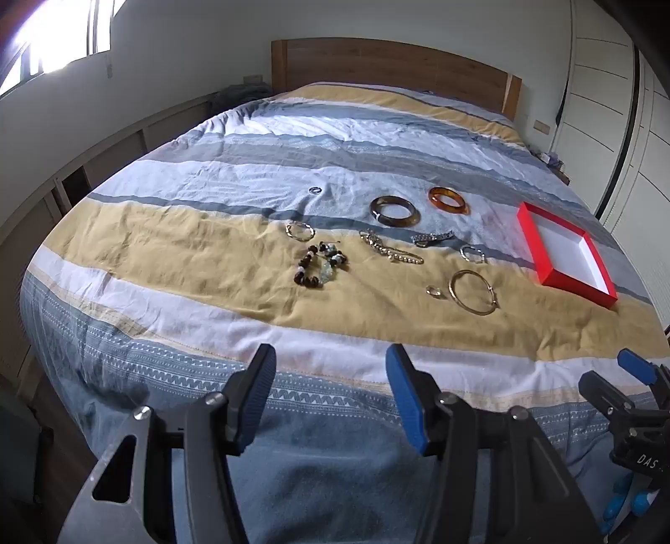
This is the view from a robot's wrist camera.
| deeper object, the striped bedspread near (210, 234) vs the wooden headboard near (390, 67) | The wooden headboard. |
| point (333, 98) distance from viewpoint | 118 centimetres. |
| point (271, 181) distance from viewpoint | 45 centimetres. |
